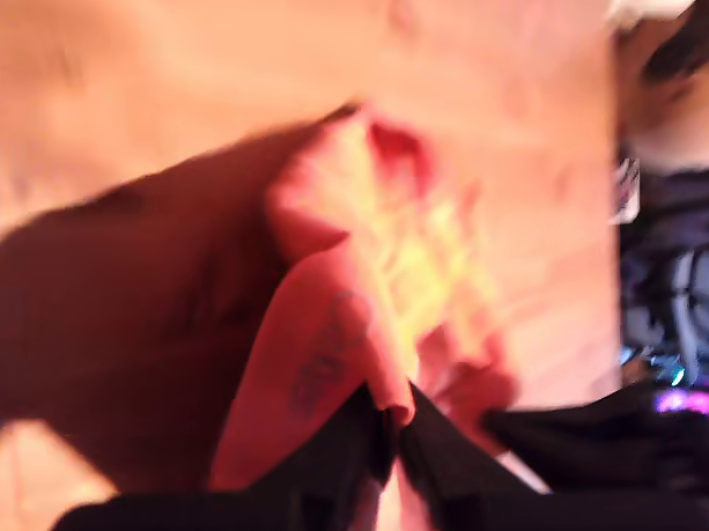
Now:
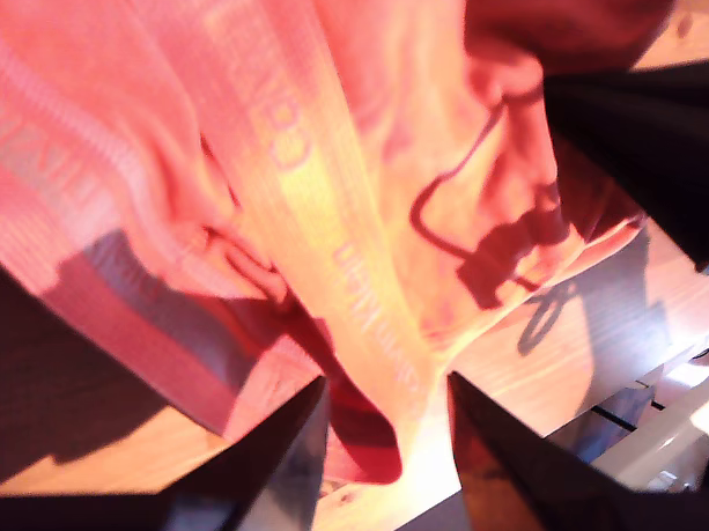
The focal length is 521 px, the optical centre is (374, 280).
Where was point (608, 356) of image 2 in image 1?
out of view
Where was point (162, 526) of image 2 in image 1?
on the gripper
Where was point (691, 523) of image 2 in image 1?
on the gripper
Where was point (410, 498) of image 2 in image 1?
out of view
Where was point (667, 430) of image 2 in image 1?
out of view
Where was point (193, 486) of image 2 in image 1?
on the gripper
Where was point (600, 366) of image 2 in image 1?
out of view
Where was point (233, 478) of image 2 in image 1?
on the gripper
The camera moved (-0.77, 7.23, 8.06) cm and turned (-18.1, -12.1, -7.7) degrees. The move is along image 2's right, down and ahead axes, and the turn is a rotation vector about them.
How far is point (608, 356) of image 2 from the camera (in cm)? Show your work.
In image 1: out of view, so can't triangulate
Depth ≈ 33.6 cm
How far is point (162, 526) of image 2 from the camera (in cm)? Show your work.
In image 1: it moves with the camera, so can't triangulate
Depth ≈ 5.4 cm
